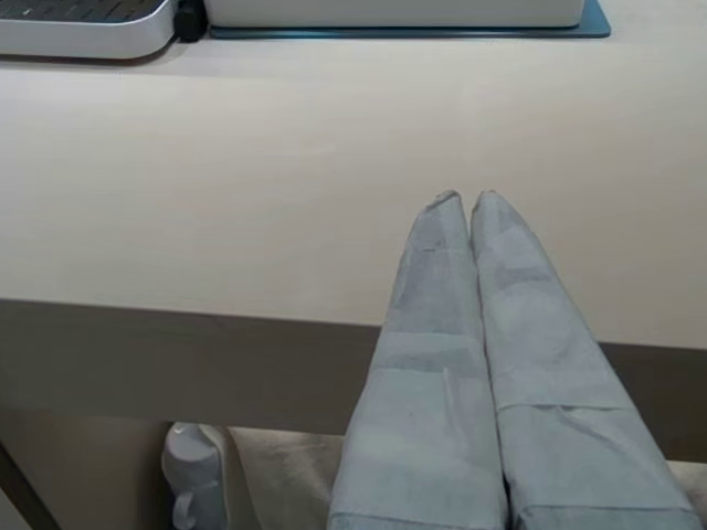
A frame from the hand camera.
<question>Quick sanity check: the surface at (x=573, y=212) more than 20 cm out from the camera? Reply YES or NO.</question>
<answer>YES</answer>
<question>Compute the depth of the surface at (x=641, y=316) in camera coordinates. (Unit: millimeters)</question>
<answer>319 mm</answer>
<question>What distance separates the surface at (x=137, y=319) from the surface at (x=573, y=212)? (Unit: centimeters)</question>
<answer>23 cm</answer>
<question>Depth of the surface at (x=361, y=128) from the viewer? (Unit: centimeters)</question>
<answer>44 cm</answer>
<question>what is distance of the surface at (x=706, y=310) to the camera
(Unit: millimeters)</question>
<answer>319 mm</answer>
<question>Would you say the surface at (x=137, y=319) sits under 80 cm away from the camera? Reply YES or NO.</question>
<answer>YES</answer>
